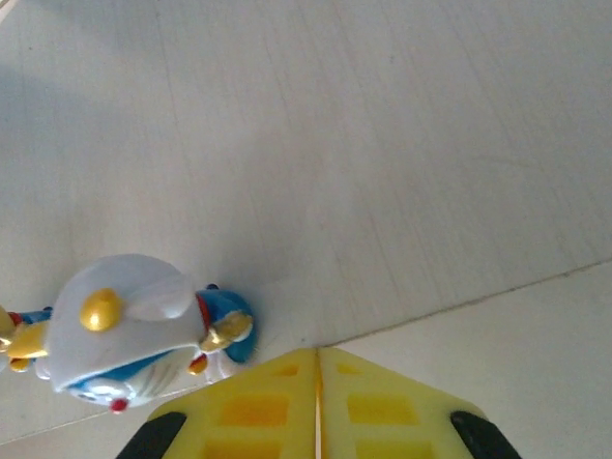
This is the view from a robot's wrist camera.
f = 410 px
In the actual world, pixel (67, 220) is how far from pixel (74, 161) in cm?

around 2.3 centimetres

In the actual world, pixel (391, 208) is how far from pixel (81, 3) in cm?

around 16.2 centimetres

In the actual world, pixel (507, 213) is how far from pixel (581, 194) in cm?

around 1.2 centimetres

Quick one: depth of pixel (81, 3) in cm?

around 16.5 centimetres

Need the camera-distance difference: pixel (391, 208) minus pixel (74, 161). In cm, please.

around -7.0 centimetres

